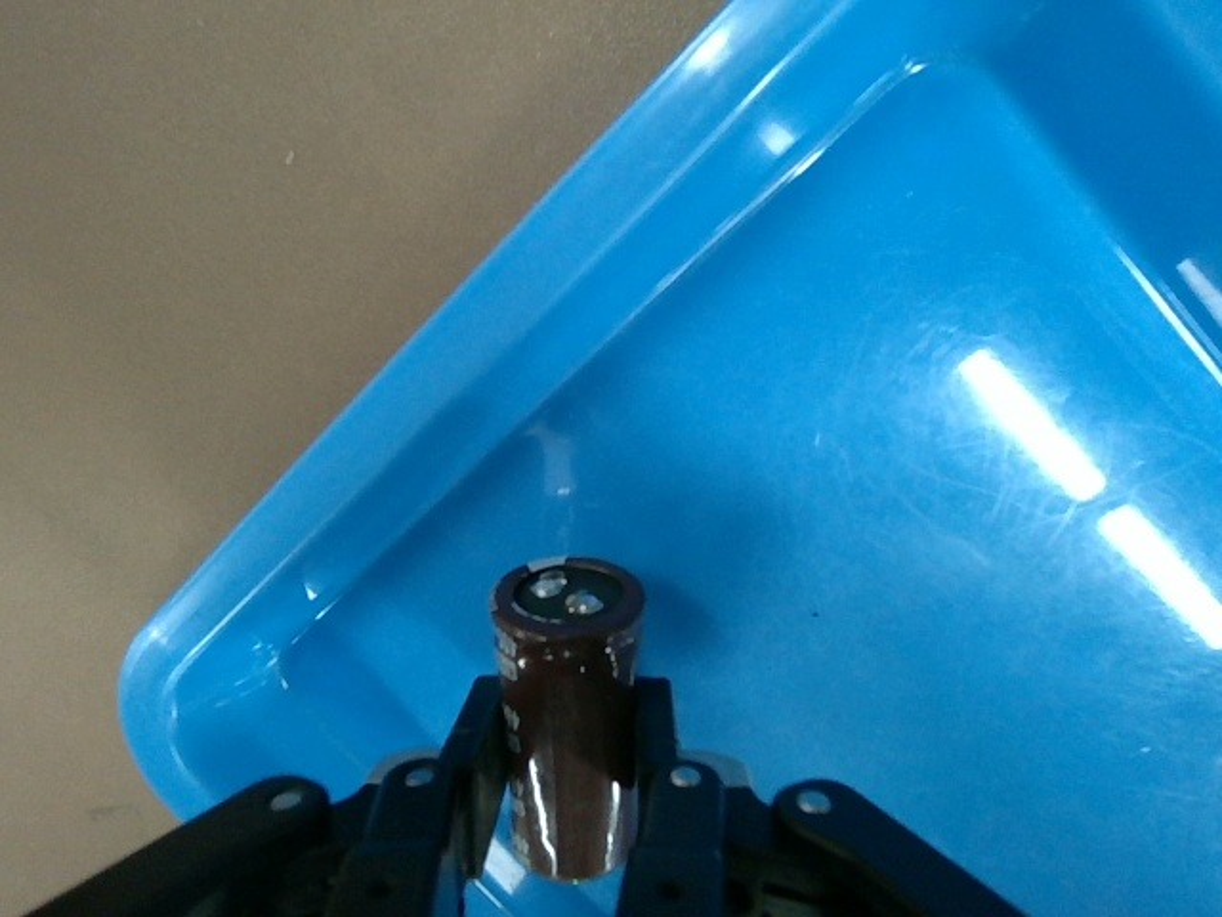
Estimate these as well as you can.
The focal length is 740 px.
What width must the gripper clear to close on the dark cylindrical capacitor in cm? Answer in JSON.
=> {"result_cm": 2.4}
